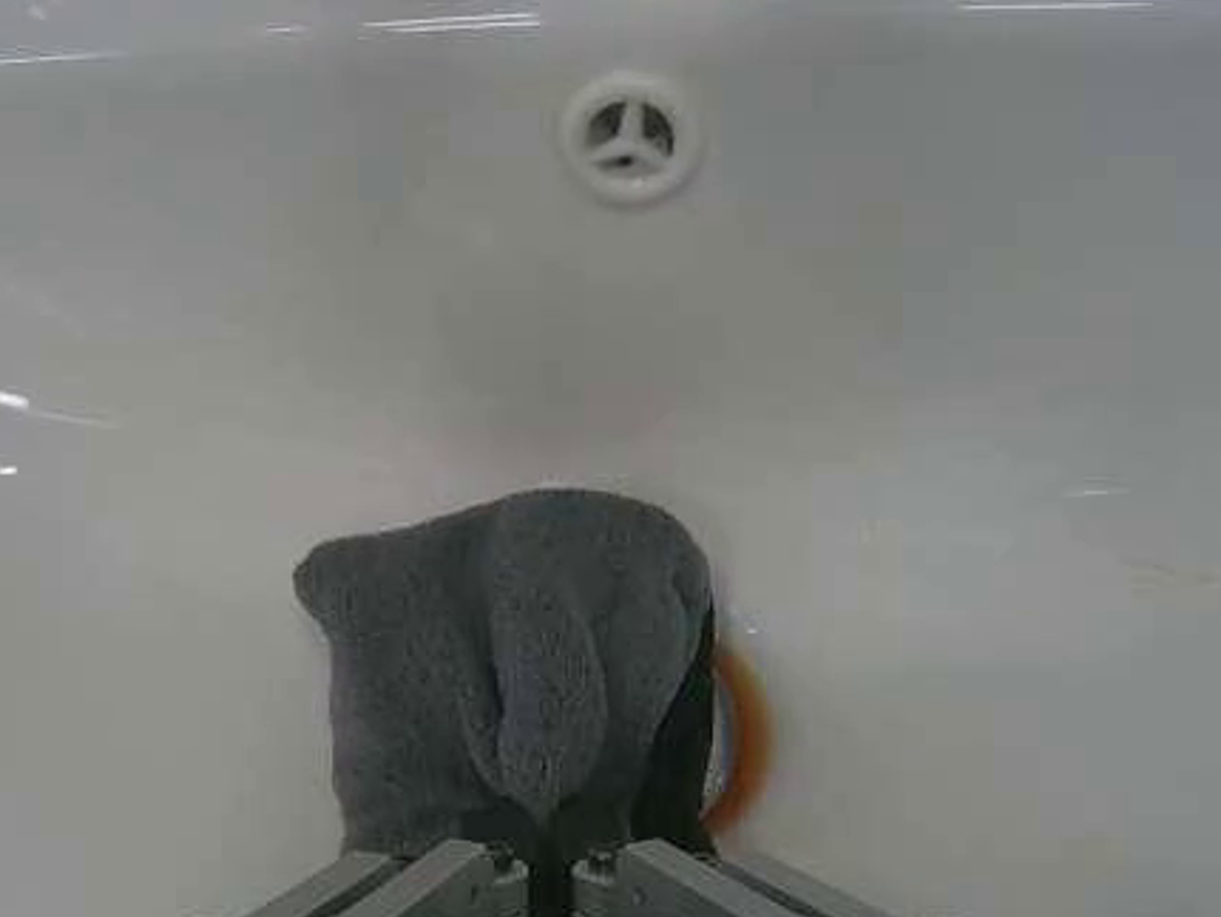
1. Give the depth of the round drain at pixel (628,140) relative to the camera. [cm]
22.7
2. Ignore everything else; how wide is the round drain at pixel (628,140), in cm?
2.7
